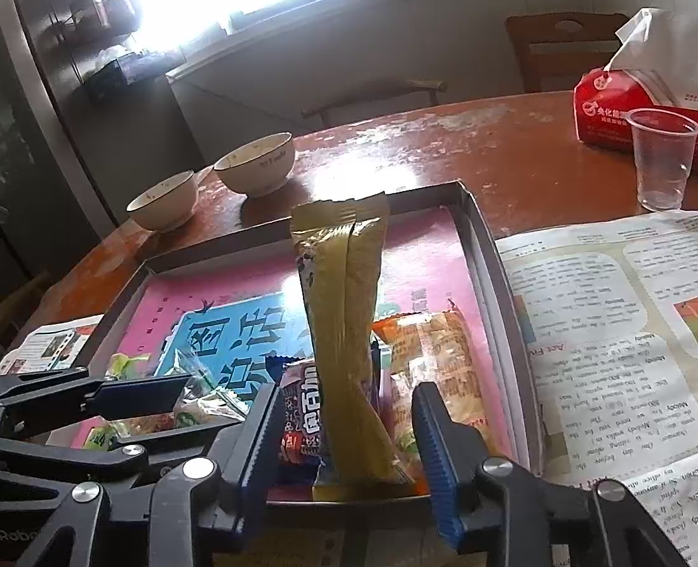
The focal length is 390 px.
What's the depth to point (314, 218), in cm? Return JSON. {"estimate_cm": 14.9}
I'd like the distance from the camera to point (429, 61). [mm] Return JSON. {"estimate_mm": 1105}
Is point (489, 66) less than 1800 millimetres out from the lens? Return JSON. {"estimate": true}
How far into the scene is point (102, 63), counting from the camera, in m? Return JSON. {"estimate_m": 0.791}
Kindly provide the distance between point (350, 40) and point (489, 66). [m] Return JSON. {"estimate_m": 0.461}
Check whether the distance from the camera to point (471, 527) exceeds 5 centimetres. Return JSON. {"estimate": true}
